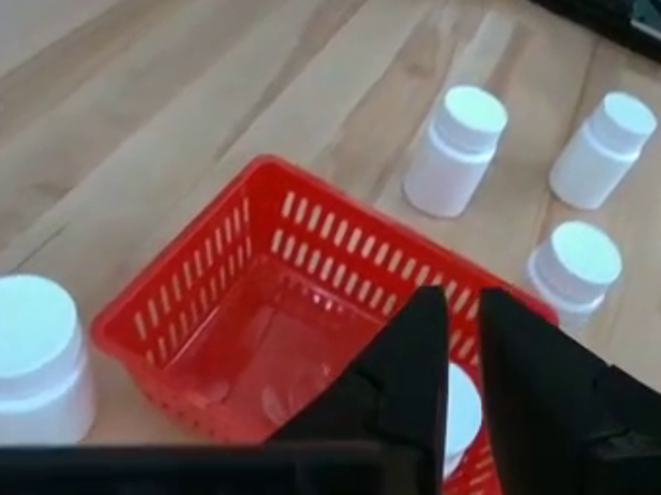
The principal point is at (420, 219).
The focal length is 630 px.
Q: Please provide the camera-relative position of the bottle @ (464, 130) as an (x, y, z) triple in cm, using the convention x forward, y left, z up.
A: 32.6, -2.5, 4.4
